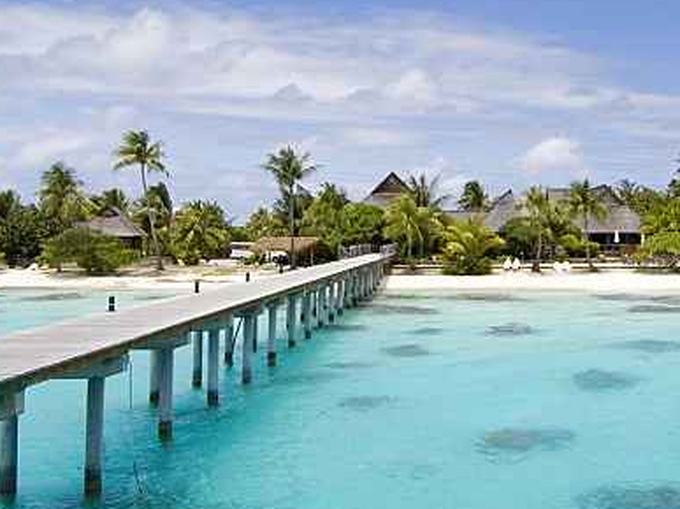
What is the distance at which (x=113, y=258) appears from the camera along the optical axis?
50950 millimetres

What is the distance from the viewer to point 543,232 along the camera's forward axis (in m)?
49.6

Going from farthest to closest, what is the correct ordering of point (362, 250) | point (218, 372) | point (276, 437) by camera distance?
point (362, 250) → point (218, 372) → point (276, 437)

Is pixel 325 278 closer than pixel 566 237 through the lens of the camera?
Yes

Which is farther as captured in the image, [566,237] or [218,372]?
[566,237]

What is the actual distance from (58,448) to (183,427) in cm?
197

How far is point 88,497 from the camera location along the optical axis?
12.3 m

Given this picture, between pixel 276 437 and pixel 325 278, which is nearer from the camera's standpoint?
pixel 276 437

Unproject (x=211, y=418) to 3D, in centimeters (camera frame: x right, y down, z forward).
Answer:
(-208, 272, 1724)

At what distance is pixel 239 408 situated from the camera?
18.2 m

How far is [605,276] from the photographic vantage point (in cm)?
4586

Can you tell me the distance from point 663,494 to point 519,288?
1170 inches

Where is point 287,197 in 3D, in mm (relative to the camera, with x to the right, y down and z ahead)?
(-2885, -3298, 57471)

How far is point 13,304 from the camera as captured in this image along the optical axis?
39.2 metres

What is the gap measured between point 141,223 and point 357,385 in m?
46.8

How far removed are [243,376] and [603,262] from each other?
4071 cm

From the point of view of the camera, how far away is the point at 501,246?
173 feet

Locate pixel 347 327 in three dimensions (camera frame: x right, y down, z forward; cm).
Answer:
(27, 213, 2969)

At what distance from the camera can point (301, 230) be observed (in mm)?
59009

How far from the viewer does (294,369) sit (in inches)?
880

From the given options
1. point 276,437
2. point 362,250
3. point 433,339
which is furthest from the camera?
point 362,250

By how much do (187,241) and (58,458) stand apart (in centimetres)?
4520

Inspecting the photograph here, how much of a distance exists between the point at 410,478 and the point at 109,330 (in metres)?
4.23
